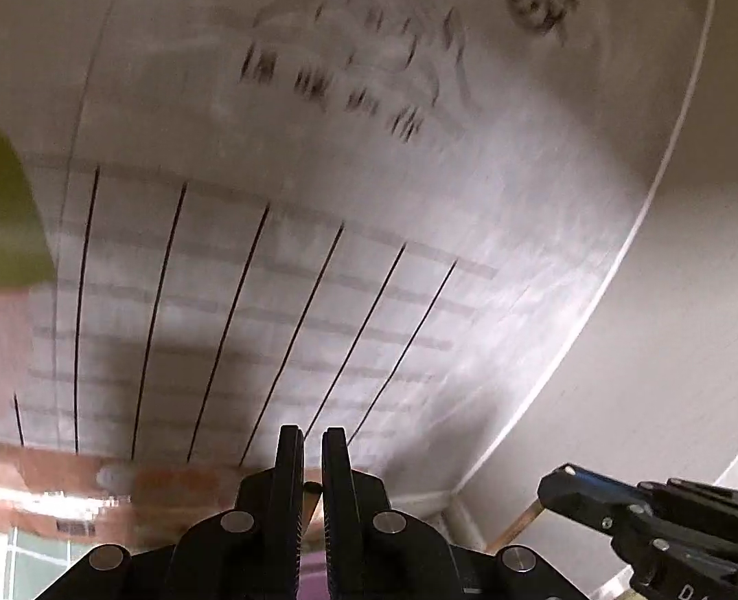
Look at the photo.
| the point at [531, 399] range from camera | 15.6 inches |
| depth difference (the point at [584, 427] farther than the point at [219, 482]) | 2.1 inches |
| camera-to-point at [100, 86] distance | 5.2 inches |
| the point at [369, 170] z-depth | 8.0 inches |
